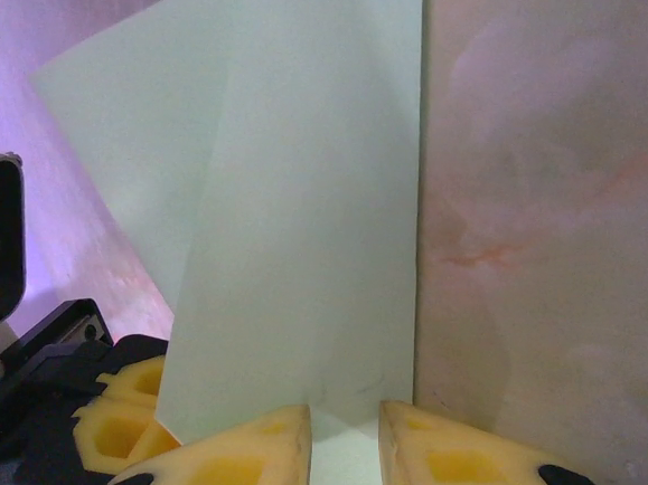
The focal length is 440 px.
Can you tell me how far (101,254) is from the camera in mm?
278

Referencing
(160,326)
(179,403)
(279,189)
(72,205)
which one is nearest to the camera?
(279,189)

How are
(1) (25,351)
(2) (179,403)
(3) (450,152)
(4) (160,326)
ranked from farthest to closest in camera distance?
(4) (160,326) > (1) (25,351) > (2) (179,403) > (3) (450,152)

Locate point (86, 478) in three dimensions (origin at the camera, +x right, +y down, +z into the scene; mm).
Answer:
(-50, 50, 91)

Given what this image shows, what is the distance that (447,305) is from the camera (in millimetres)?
76

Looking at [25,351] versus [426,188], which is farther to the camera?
[25,351]

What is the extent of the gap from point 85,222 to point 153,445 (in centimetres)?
22.2

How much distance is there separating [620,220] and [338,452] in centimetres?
8.2

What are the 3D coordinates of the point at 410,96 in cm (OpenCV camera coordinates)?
(1.3, -2.3, 6.7)

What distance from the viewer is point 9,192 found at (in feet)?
0.358

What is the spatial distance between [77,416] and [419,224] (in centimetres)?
9.7

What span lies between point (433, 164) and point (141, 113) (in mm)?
84

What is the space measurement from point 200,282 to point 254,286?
0.66 inches

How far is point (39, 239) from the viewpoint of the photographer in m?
0.516

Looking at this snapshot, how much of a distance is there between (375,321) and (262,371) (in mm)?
34

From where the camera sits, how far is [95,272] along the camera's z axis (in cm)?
31.6

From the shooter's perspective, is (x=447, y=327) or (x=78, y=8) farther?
(x=78, y=8)

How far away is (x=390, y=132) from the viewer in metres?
0.072

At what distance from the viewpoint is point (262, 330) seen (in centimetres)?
10.1

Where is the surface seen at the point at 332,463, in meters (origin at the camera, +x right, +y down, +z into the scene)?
(0.002, 0.054, 0.105)

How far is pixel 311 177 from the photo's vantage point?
0.084 metres

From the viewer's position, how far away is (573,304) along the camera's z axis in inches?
2.29

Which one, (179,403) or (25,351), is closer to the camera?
(179,403)
